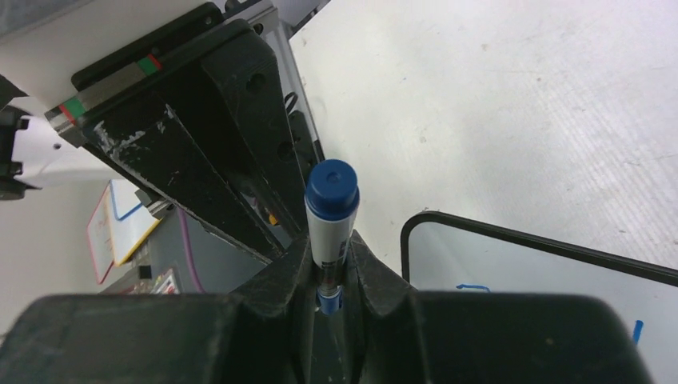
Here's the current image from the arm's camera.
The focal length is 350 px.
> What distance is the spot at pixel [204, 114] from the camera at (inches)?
Approximately 4.7 in.
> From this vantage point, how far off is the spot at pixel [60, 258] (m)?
2.009 m from the camera.
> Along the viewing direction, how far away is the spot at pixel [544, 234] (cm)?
32.4 cm.
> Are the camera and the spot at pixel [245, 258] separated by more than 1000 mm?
No.
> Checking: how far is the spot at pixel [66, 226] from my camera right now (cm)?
Around 210.3 cm.
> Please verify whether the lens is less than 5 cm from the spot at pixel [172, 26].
No.
